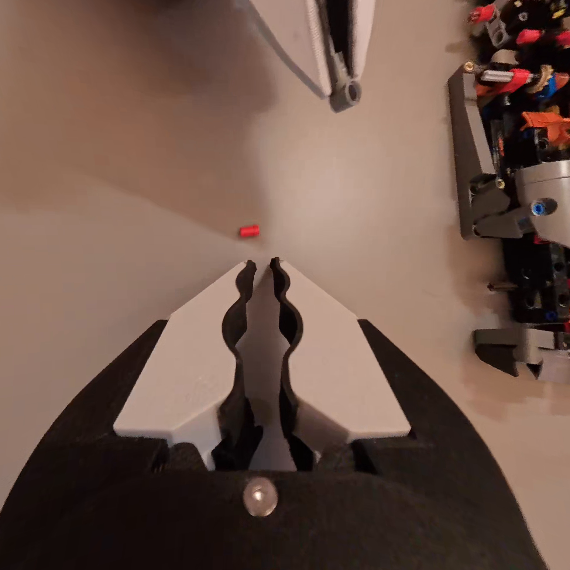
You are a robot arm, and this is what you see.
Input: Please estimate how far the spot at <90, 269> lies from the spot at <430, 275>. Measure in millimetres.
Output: Approximately 181mm.
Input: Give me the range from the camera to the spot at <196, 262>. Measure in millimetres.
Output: Approximately 151mm.
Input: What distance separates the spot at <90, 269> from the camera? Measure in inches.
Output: Approximately 5.5in.
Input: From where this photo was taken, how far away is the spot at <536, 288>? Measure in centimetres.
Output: Approximately 16.2cm.
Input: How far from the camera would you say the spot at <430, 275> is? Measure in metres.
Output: Approximately 0.175m.
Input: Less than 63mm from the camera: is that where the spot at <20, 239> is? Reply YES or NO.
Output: NO.
